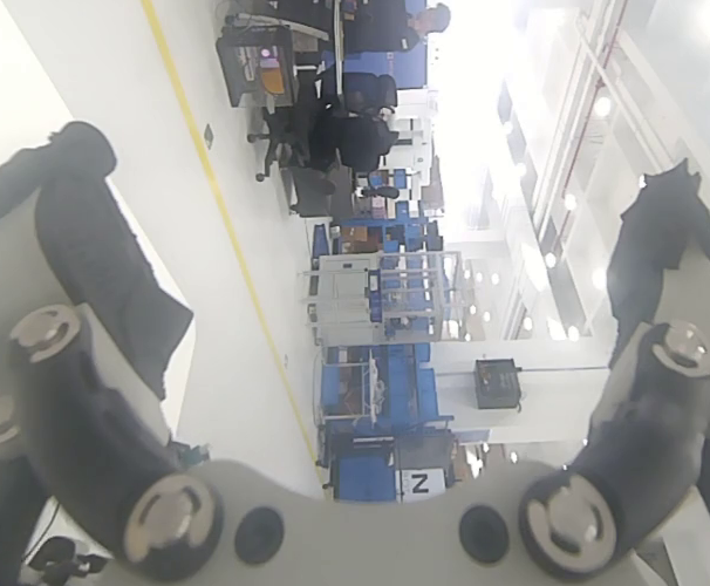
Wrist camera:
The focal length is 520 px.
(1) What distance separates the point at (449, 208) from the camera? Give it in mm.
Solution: 6950 mm
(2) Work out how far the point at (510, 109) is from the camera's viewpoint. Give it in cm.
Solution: 675.4 cm
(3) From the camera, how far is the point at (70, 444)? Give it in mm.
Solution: 87 mm
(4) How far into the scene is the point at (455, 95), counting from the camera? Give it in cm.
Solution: 619.2 cm
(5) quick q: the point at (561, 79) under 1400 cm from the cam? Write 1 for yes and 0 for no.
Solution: 1
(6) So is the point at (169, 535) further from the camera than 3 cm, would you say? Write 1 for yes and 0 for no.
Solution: 1
